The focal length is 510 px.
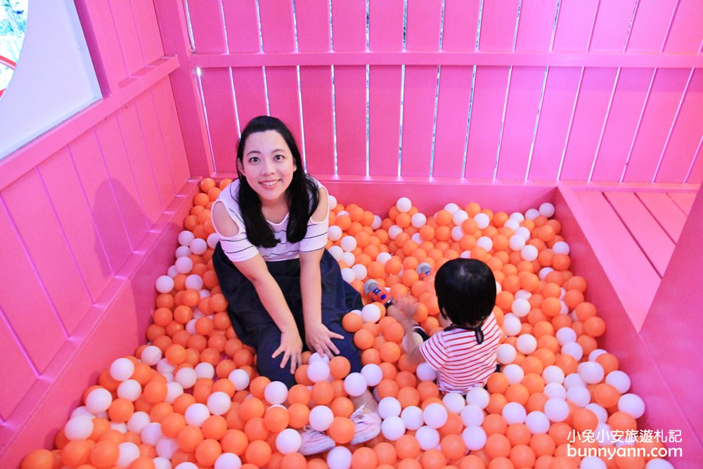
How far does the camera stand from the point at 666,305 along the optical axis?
1566 millimetres

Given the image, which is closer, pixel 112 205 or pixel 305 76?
pixel 112 205

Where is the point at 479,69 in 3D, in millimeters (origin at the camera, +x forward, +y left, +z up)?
(2377, -597, 766)

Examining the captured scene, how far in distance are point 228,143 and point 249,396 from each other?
1418mm

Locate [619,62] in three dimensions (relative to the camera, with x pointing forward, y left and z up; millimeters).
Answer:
(2275, -1195, 765)

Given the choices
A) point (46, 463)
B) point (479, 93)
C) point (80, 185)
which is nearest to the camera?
point (46, 463)

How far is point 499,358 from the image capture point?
6.18 ft

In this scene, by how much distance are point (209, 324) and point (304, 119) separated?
1.12 m

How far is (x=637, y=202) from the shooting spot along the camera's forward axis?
2.46 metres

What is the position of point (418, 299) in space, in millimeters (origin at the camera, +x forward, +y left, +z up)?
(2188, -288, -277)

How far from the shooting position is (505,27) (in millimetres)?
2270

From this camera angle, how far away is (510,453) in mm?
1569

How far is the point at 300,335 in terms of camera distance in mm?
1960

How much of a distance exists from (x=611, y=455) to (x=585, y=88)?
5.30 ft

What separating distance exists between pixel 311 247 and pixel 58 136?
35.1 inches

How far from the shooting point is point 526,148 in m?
2.55

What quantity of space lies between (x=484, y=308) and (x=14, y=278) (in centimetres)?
135

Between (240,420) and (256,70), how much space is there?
62.8 inches

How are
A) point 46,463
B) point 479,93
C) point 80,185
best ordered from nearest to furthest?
point 46,463
point 80,185
point 479,93

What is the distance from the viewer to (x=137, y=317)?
2.05 meters

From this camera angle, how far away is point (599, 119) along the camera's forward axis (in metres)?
2.45

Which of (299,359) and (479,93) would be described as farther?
(479,93)
